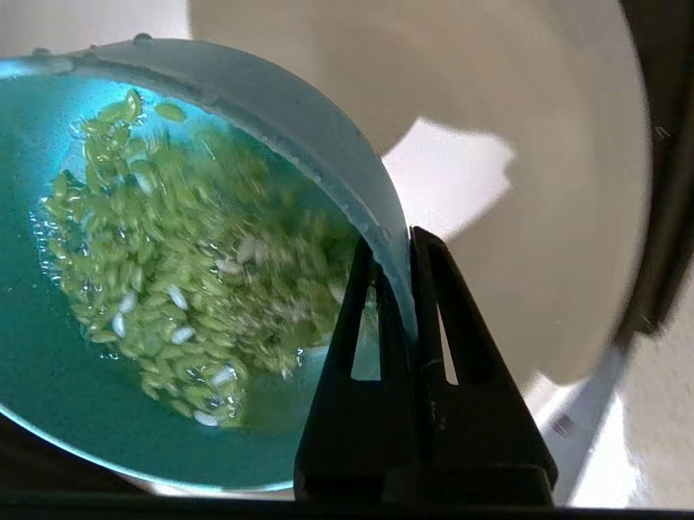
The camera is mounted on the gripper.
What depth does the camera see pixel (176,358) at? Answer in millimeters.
169mm.
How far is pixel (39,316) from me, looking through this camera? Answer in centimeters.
Looks like 16.0cm.
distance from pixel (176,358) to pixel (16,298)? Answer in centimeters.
Around 5.5cm, point to point.
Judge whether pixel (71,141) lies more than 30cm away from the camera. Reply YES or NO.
NO
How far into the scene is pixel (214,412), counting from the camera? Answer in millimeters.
I'd estimate 173mm.
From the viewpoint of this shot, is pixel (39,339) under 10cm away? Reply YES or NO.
NO
